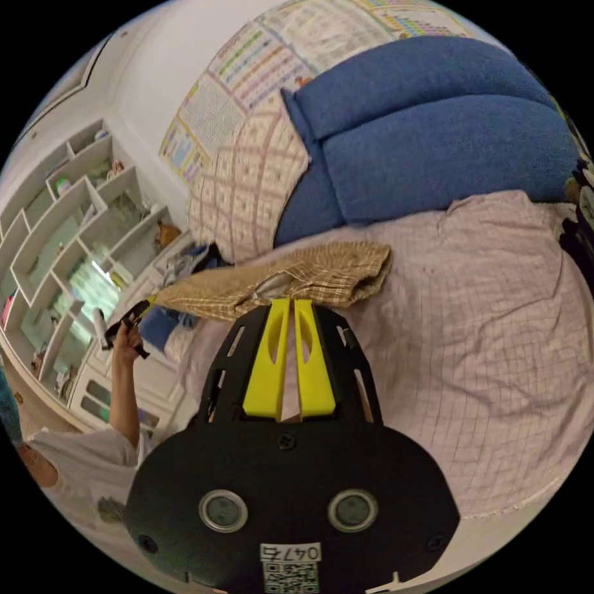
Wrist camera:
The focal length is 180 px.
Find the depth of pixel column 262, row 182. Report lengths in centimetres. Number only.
58.7

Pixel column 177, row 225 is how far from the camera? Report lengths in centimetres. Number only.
145.9

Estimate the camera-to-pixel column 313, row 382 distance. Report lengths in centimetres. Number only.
6.8

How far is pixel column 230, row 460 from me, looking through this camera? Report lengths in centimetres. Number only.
3.7

